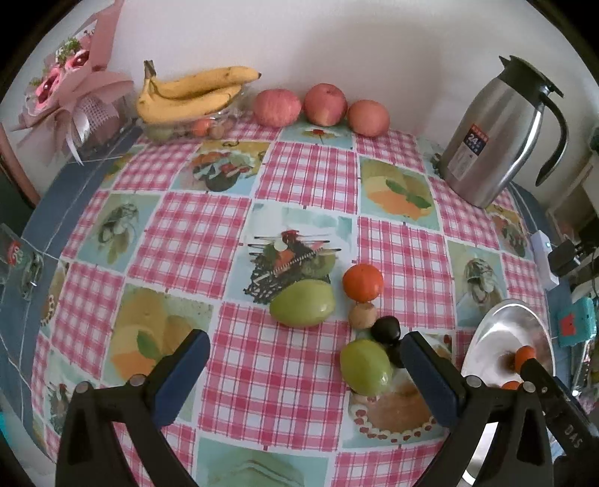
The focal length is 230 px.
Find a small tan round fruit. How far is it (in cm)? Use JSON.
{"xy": [362, 315], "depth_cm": 18.7}
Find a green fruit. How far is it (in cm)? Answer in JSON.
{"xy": [304, 303], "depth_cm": 17.5}
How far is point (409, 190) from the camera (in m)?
0.29
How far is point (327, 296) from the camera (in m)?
0.18
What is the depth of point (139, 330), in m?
0.18
